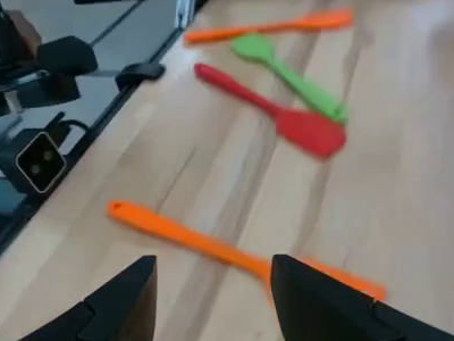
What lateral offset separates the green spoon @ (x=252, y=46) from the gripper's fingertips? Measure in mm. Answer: Roughly 78 mm right for the green spoon @ (x=252, y=46).
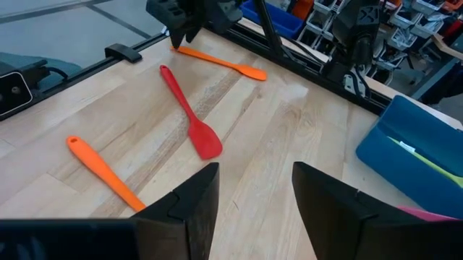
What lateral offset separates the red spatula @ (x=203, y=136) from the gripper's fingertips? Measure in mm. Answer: Roughly 53 mm left for the red spatula @ (x=203, y=136).
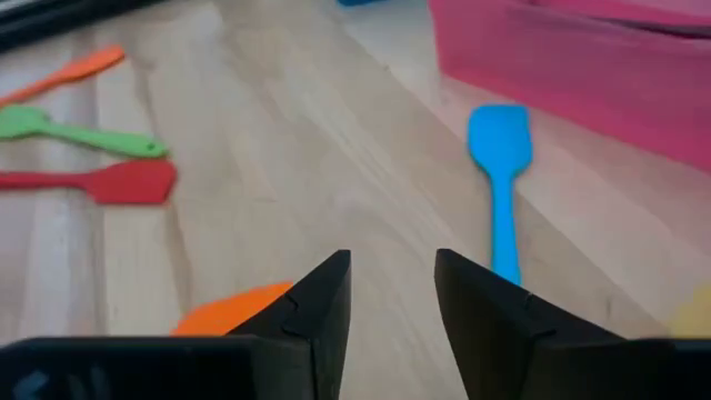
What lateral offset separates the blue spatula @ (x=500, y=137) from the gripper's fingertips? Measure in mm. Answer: Roughly 81 mm right for the blue spatula @ (x=500, y=137).
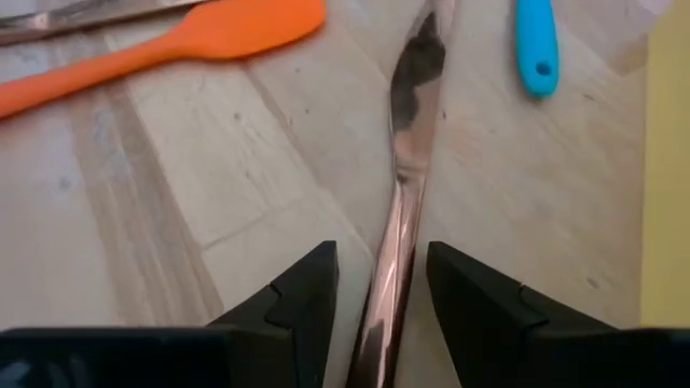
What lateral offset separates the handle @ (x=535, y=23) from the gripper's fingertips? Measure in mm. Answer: Roughly 65 mm right for the handle @ (x=535, y=23).
